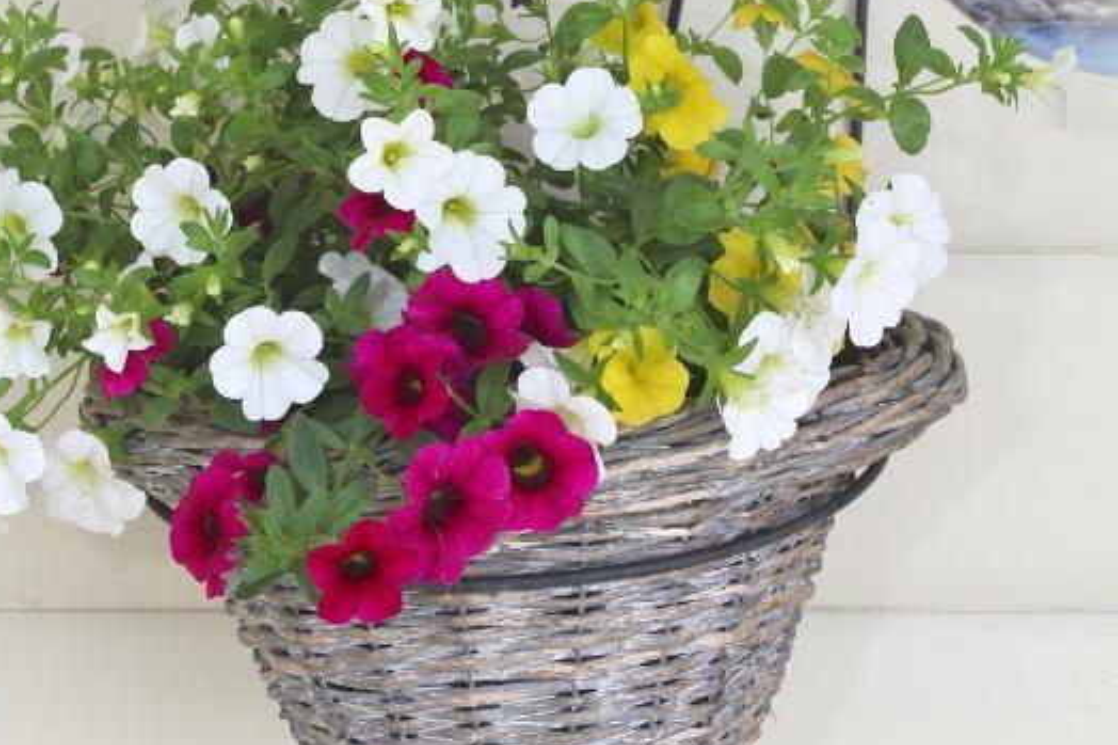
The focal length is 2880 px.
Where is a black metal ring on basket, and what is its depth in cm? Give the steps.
Location: (673, 558)
Opposite edges: (412, 588), (882, 472)
Apparent size = sqrt((882 - 412)^2 + (588 - 472)^2) = 484 px
Real size ≈ 14.3 cm
Distance from the camera = focal length * real size / apparent size = 2880 * 14.3 / 484 = 85.1 cm
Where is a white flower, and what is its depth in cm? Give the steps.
Location: (771, 383)
Opposite edges: (743, 462), (796, 314)
Apparent size = sqrt((796 - 743)^2 + (462 - 314)^2) = 157 px
Real size ≈ 4.5 cm
Distance from the camera = focal length * real size / apparent size = 2880 * 4.5 / 157 = 82.5 cm
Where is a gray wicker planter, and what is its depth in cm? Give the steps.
Location: (585, 615)
Opposite edges: (304, 743), (963, 391)
Apparent size = sqrt((963 - 304)^2 + (743 - 391)^2) = 747 px
Real size ≈ 22.6 cm
Distance from the camera = focal length * real size / apparent size = 2880 * 22.6 / 747 = 87.1 cm
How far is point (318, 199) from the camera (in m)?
0.892
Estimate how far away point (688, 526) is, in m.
0.850
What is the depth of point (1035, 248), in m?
1.028
